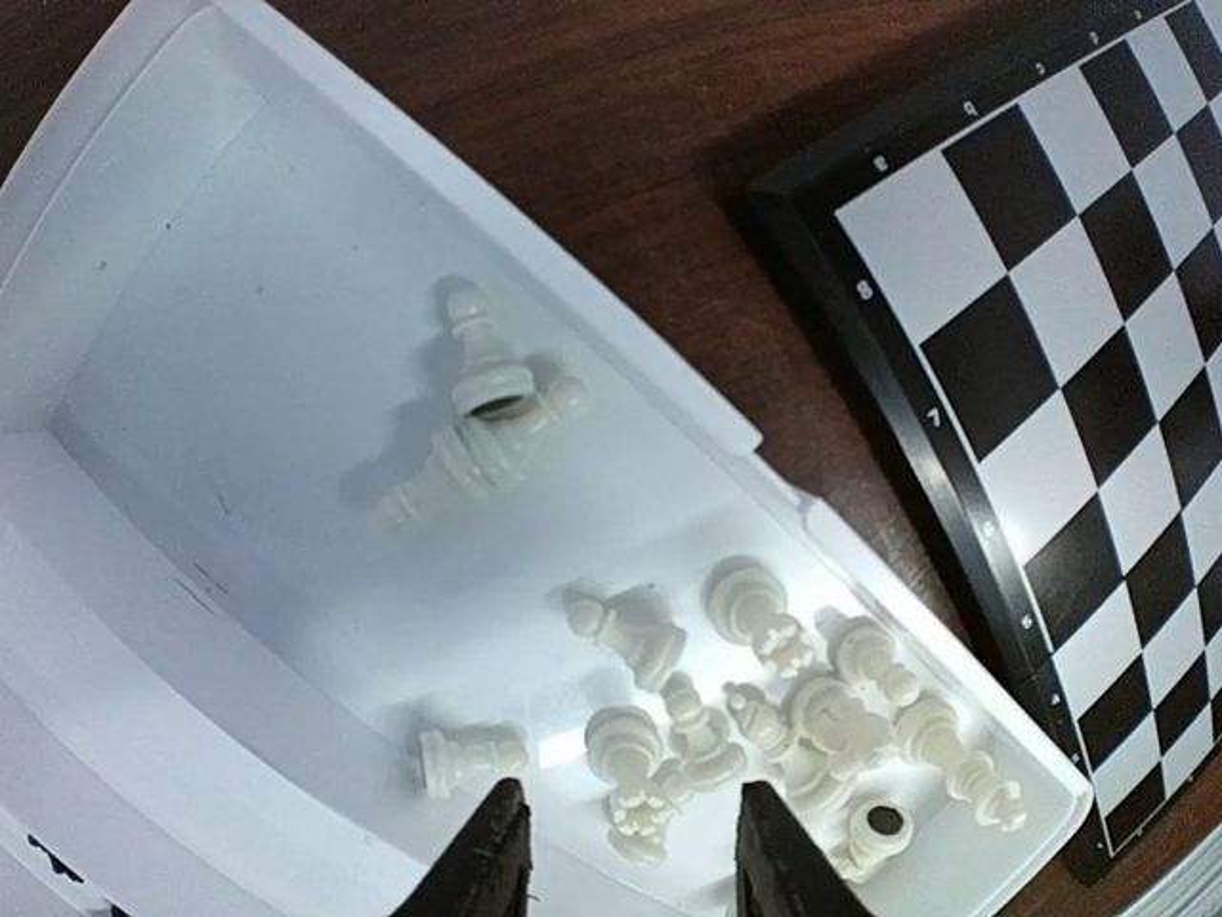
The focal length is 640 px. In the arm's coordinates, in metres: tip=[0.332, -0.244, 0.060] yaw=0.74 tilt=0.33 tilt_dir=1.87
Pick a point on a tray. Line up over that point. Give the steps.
Tray: at (268, 325)
Where the gripper would land: (604, 685)
Gap right in the image ≈ -0.071 m
Gap up in the image ≈ 0.081 m
Image right, in the arm's axes = (cos(yaw), sin(yaw)) = (cos(0.74), sin(0.74)) = (0.738, 0.674)
Image up, in the arm's axes = (-sin(yaw), cos(yaw)) = (-0.674, 0.738)
Move = gap right · image right + gap up · image up = -0.071 · (0.738, 0.674) + 0.081 · (-0.674, 0.738) = (-0.107, 0.012) m
Target = tip + move = (0.332, -0.244) + (-0.107, 0.012) = (0.225, -0.232) m
Length of the move = √((-0.107)² + 0.012²) = 0.108 m
Lined up before moving (within 0.02 m)? 0.108 ≥ 0.02, so no
